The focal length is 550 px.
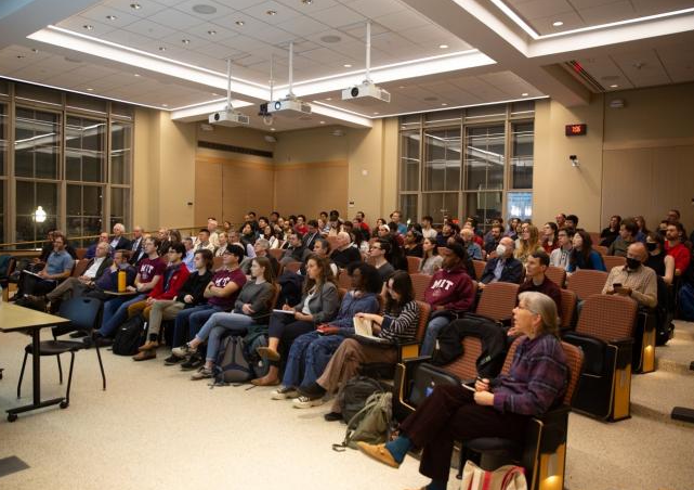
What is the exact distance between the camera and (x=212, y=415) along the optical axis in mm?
4313

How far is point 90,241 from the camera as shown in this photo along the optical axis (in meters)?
13.2

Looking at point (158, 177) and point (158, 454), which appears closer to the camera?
point (158, 454)

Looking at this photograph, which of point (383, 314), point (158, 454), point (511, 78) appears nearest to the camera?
point (158, 454)

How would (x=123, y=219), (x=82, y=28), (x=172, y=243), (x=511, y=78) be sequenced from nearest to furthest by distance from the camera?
(x=172, y=243) → (x=82, y=28) → (x=511, y=78) → (x=123, y=219)

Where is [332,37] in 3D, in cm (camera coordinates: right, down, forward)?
(-21, -316, 844)

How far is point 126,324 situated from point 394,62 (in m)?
6.33

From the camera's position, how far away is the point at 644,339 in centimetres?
476

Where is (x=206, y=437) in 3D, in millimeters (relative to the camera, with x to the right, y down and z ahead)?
(-994, 1357, 3885)

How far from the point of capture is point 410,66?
9.78 metres

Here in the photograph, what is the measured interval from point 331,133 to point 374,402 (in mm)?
12230

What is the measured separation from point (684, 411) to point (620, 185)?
806 centimetres

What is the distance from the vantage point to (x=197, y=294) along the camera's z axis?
624 cm

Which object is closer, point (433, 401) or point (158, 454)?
point (433, 401)

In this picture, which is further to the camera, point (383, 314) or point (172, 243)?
point (172, 243)

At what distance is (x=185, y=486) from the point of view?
10.5 feet

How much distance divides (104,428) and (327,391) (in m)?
1.70

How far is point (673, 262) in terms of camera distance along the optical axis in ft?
18.8

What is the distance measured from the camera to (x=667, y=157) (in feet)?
34.5

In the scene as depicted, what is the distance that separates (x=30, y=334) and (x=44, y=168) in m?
9.57

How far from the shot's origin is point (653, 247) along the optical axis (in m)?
5.95

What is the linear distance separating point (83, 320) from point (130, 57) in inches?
195

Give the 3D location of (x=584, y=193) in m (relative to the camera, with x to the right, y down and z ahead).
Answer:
(4.83, -1.05, 11.26)
